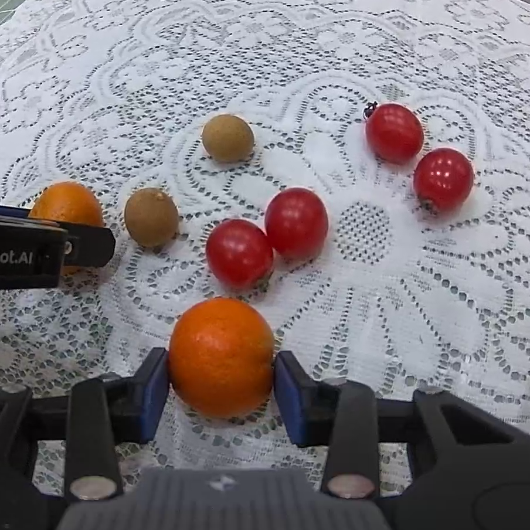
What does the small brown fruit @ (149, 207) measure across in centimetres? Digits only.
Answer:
2.7
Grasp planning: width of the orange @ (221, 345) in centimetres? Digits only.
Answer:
3.3
